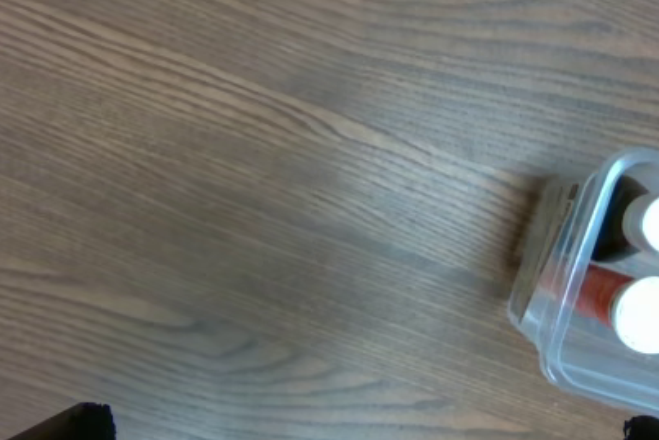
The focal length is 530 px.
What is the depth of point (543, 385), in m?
0.38
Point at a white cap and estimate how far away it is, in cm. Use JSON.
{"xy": [651, 313], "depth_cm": 22.8}
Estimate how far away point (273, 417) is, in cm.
37.0
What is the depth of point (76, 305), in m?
0.35
